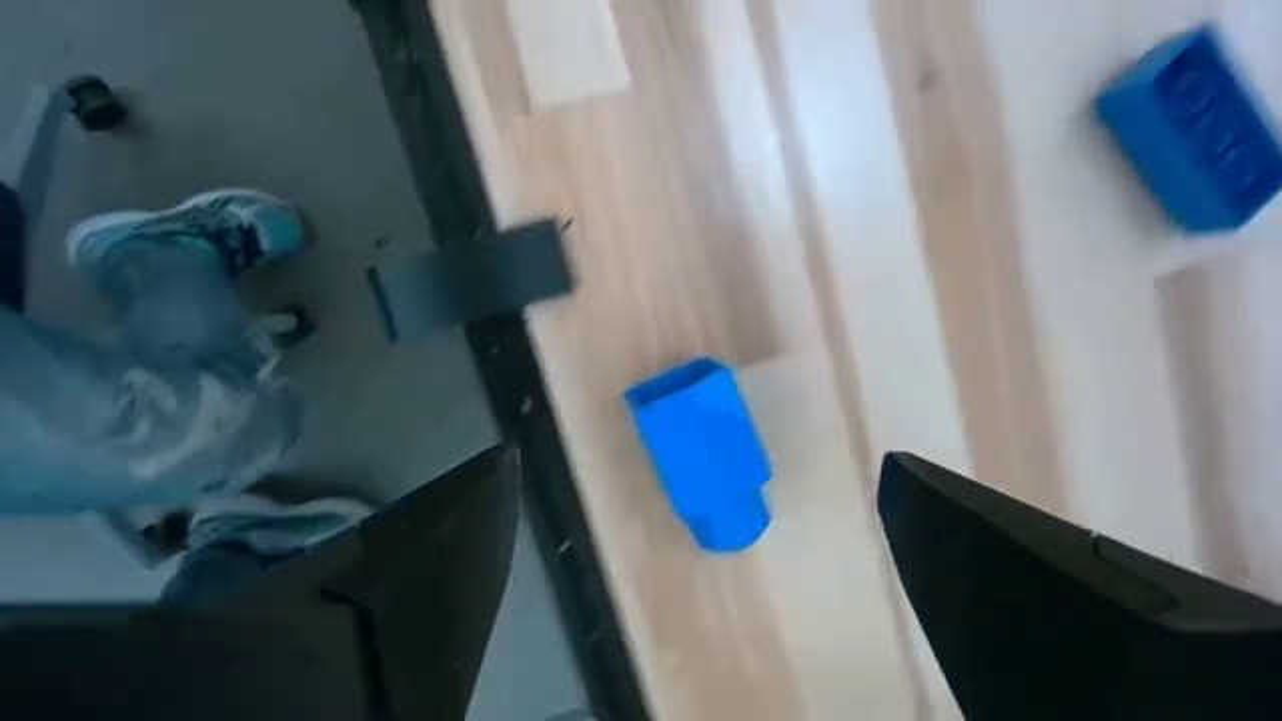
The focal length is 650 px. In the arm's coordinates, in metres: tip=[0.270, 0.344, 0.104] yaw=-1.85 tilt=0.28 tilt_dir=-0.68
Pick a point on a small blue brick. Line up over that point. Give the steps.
Small blue brick: at (700, 451)
Spot straight below the gripper: (645, 398)
Error right in the picture ≈ 0.017 m
Error up in the picture ≈ -0.016 m
Picture right, in the arm's axes = (cos(yaw), sin(yaw)) = (cos(-1.85), sin(-1.85)) = (-0.276, -0.961)
Picture up, in the arm's axes = (-sin(yaw), cos(yaw)) = (0.961, -0.276)
Move = error right · picture right + error up · picture up = 0.017 · (-0.276, -0.961) + (-0.016) · (0.961, -0.276) = (-0.020, -0.012) m
Goal = tip + move = (0.270, 0.344) + (-0.020, -0.012) = (0.250, 0.332) m
Distance to move = √((-0.020)² + (-0.012)²) = 0.023 m
Already lined up (within 0.02 m)? 0.023 ≥ 0.02, so no
